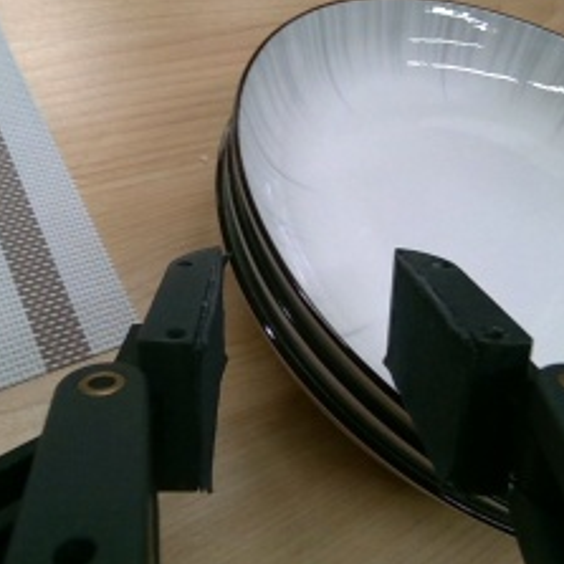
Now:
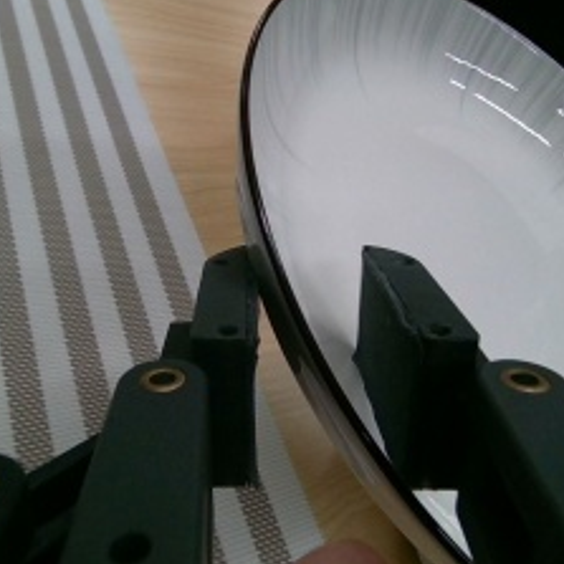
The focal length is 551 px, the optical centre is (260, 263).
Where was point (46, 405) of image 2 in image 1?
out of view
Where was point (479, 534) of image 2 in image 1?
on the gripper
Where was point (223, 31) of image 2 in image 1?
out of view
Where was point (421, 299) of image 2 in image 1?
on the gripper
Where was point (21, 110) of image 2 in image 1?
out of view
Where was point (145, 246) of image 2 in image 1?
out of view
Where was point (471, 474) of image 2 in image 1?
on the gripper
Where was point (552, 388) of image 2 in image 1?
on the gripper
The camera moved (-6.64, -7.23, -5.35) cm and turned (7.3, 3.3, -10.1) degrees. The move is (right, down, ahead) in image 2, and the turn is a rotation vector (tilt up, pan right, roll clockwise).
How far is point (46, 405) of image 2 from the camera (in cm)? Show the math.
Match in image 1: out of view, so can't triangulate
Depth by eye ≈ 18.8 cm
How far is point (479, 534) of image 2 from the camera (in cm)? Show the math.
Match in image 1: it moves with the camera, so can't triangulate
Depth by eye ≈ 6.9 cm
